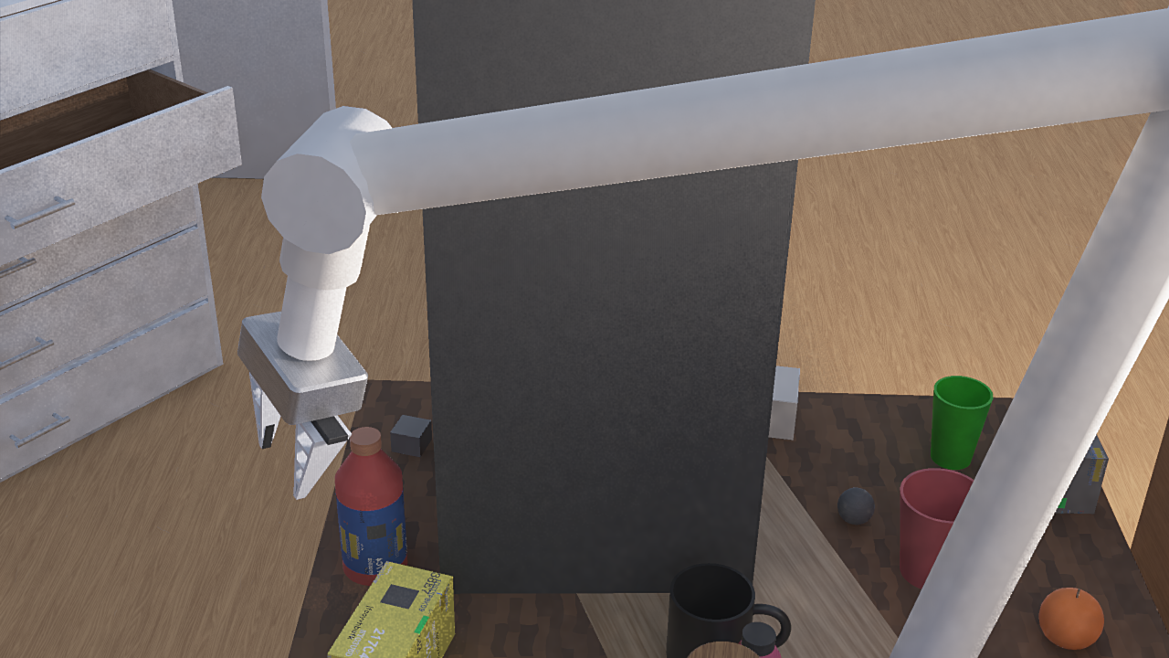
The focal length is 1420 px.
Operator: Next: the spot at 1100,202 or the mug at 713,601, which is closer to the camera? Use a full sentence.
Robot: Between the spot at 1100,202 and the mug at 713,601, the one more in the foreground is the mug at 713,601.
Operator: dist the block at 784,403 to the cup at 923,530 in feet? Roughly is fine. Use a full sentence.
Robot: The distance from the block at 784,403 to the cup at 923,530 is 1 ft.
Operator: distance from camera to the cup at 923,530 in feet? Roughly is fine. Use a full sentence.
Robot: The cup at 923,530 appears at a camera distance of 5 ft.
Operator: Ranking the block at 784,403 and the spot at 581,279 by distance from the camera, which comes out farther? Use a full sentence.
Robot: Between the spot at 581,279 and the block at 784,403, the one that lies farther from the camera is the block at 784,403.
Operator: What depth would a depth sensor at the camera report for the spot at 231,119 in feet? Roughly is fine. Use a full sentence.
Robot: The photo places the spot at 231,119 at a depth of 8 ft.
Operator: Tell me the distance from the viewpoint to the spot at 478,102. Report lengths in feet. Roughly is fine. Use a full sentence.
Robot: The estimated depth of the spot at 478,102 from the camera is 4 ft.
